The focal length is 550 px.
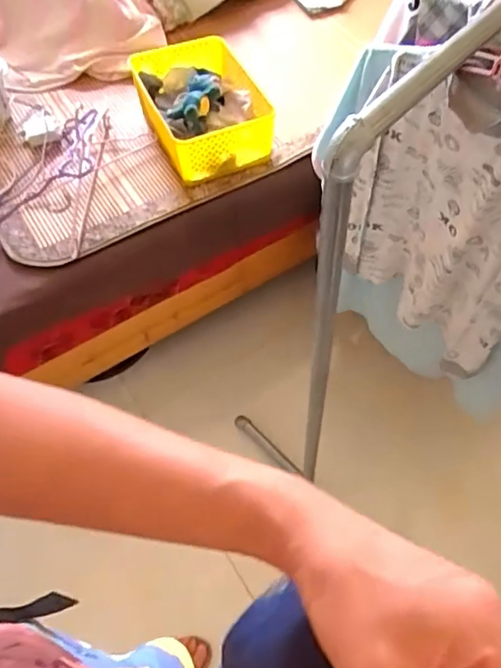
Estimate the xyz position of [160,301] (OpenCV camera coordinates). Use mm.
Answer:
(-185, -71, 1186)

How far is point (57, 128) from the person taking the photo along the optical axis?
1.149 meters

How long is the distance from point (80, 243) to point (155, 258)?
131 millimetres

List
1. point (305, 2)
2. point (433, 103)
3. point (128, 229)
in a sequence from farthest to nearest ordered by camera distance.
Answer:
point (305, 2)
point (128, 229)
point (433, 103)

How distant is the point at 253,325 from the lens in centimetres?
154.2

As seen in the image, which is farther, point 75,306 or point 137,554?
point 137,554

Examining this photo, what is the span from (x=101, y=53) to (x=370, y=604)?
4.164 ft

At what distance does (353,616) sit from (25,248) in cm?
96.0

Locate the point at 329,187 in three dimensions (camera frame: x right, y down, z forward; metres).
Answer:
(0.065, -0.118, 0.438)

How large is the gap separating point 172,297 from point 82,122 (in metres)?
0.401

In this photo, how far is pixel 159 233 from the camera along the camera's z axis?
3.409ft

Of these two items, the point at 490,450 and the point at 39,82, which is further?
the point at 490,450

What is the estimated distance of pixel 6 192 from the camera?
107.6 centimetres

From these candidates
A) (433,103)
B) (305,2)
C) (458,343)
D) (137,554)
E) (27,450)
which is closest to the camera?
(27,450)

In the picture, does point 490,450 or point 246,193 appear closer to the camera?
point 246,193

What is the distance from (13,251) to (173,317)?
14.19 inches

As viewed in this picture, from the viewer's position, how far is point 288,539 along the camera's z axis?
23.1 centimetres

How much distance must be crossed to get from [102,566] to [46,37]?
109.5 centimetres

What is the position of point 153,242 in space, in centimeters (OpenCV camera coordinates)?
(-17.6, -17.0, 104.0)

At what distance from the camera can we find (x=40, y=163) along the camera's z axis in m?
1.118

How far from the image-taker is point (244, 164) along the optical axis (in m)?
1.082

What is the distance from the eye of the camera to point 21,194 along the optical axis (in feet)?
3.541

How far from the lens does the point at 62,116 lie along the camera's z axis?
117.8 cm
